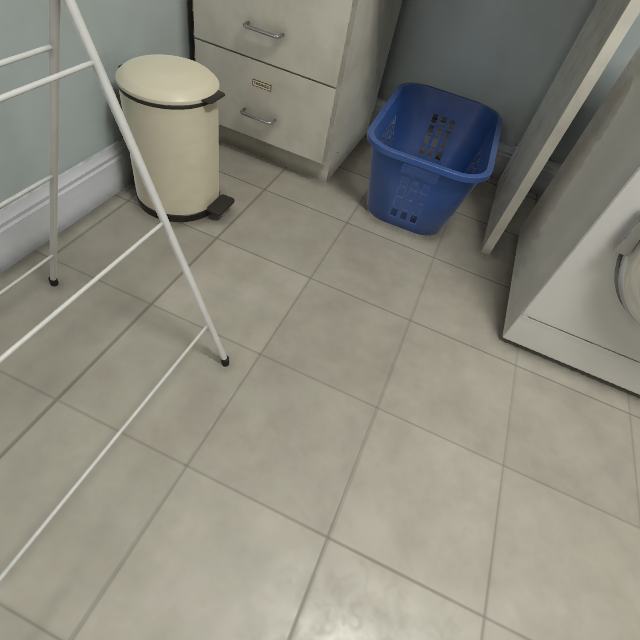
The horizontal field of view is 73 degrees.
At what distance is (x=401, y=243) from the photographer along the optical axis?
1.415 m

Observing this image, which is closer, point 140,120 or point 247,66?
point 140,120

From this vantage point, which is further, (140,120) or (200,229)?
(200,229)

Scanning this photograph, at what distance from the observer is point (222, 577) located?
738mm

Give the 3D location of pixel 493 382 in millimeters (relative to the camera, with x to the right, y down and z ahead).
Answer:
(444, 160, 1110)

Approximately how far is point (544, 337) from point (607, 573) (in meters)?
0.537

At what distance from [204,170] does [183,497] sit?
854 millimetres

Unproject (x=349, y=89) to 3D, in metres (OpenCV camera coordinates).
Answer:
(0.093, -0.723, 1.359)

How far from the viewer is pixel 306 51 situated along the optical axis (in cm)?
123.2

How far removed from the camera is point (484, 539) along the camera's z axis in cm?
85.4

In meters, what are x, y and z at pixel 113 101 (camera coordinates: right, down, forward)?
(-0.296, -0.313, 0.621)

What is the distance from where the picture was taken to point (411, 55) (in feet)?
5.370

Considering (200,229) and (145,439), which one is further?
(200,229)

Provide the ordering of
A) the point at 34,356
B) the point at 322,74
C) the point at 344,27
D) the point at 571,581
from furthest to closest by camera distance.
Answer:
the point at 322,74 > the point at 344,27 > the point at 34,356 > the point at 571,581

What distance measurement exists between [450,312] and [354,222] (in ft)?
1.462

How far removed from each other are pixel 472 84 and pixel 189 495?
1.670m

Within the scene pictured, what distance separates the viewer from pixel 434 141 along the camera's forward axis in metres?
1.801

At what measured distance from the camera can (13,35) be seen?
0.881 meters

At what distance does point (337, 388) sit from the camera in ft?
3.341

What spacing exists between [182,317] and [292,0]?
893 millimetres

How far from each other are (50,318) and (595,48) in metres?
1.319

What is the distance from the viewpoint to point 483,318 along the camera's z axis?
1.255 meters

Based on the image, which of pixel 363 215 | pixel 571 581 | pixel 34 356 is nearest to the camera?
pixel 571 581
